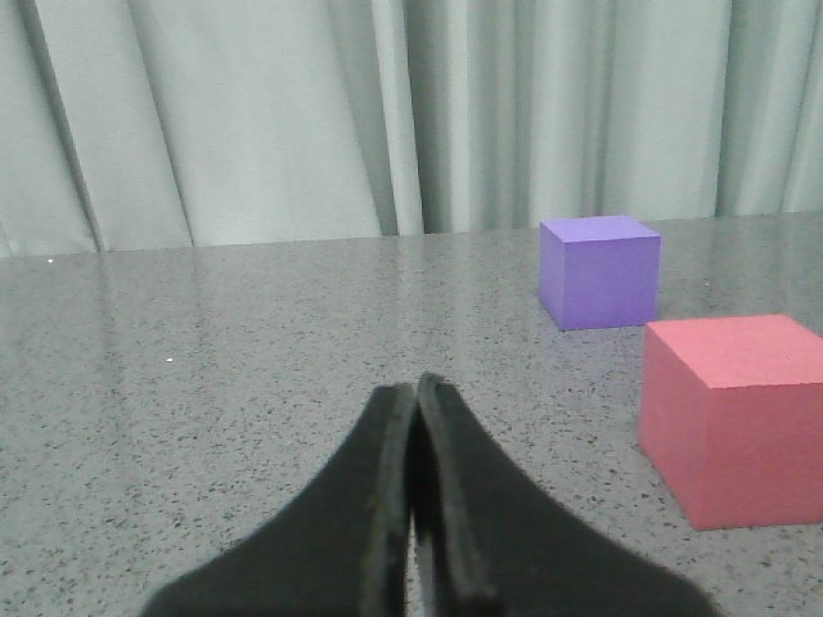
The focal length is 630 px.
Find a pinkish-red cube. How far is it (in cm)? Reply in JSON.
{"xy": [733, 384], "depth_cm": 21.5}
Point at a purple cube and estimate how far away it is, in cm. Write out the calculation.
Position in the image: (598, 260)
Edges: (540, 273), (657, 273)
Size in pixels = 657 - 540 = 117 px
Real size ~ 7.7 cm
Distance from the camera = focal length * real size / size in pixels = 630 * 7.7 / 117 = 41.5 cm
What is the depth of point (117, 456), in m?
0.300
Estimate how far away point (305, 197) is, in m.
0.650
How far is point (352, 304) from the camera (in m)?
0.477
